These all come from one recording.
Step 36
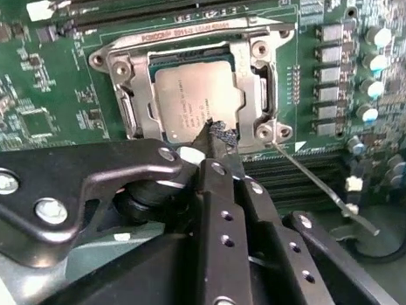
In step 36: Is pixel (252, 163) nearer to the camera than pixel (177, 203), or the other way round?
pixel (177, 203)
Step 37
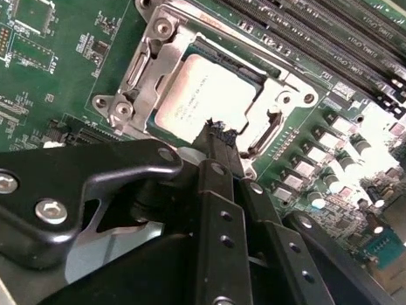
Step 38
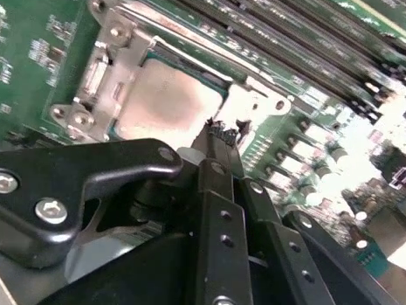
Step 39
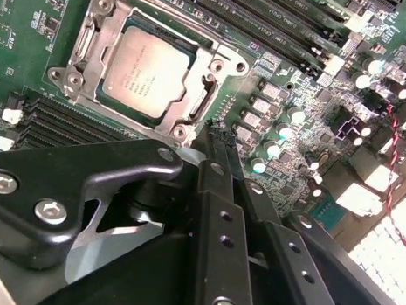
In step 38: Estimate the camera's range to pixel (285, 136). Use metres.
0.180
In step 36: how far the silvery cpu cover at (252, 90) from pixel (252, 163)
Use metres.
0.050
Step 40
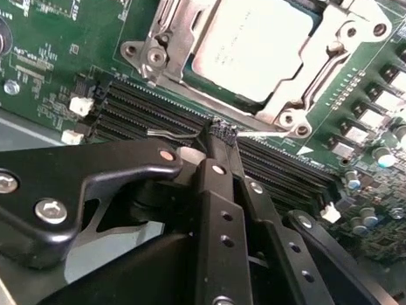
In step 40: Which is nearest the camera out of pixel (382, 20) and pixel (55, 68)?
pixel (382, 20)
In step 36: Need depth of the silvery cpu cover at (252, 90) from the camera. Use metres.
0.179
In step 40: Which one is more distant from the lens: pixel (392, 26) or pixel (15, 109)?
pixel (15, 109)
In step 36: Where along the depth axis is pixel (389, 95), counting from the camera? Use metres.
0.192
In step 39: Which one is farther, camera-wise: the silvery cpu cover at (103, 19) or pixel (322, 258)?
silvery cpu cover at (103, 19)
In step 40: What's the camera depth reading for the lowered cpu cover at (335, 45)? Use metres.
0.154
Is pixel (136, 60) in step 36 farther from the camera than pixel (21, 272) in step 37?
Yes
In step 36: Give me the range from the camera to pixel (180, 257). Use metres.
0.080
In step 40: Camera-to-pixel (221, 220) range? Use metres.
0.090
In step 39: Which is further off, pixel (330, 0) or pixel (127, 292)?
pixel (330, 0)
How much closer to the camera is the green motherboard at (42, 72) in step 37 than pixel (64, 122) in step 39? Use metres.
0.040
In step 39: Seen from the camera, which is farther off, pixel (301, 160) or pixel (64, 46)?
pixel (301, 160)
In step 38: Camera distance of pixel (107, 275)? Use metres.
0.067
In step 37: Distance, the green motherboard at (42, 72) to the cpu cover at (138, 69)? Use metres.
0.052
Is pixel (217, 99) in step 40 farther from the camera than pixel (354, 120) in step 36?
No
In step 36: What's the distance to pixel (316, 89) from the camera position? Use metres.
0.187
